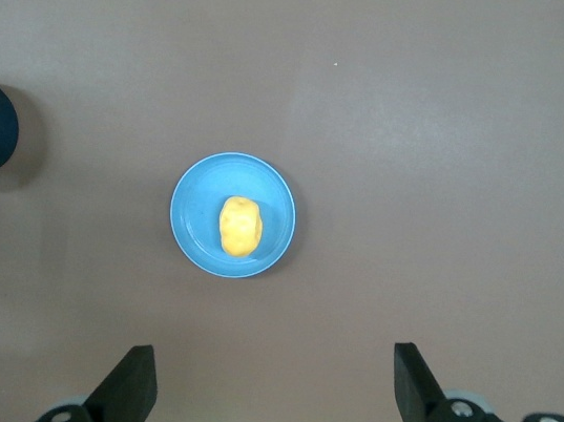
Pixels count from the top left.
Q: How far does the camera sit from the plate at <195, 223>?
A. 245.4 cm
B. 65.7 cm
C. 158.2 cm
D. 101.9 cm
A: B
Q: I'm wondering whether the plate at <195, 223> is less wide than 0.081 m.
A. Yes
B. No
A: B
